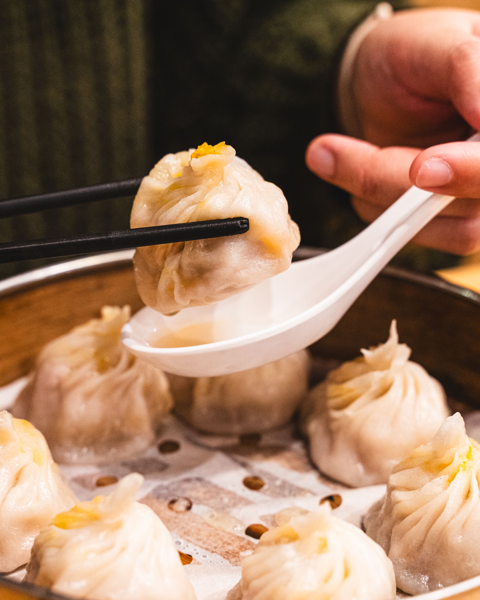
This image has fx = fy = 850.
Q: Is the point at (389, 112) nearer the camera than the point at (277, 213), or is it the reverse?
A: point at (277, 213)
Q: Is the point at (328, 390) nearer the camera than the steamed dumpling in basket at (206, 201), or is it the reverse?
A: steamed dumpling in basket at (206, 201)
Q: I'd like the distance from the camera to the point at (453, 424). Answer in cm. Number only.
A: 23.0
